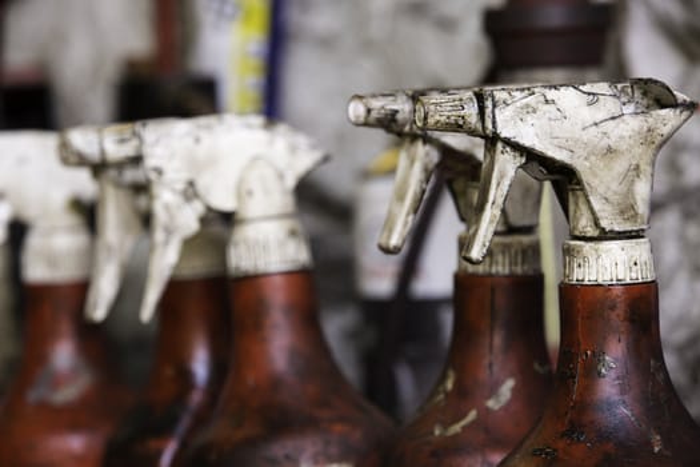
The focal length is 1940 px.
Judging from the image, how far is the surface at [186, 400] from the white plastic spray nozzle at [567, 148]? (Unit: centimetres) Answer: About 27.6 centimetres.
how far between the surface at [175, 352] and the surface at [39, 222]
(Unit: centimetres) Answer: About 10.5 centimetres.
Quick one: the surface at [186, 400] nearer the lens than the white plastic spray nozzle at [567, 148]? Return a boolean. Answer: False
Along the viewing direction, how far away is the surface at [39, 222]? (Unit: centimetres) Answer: About 93.5 centimetres.
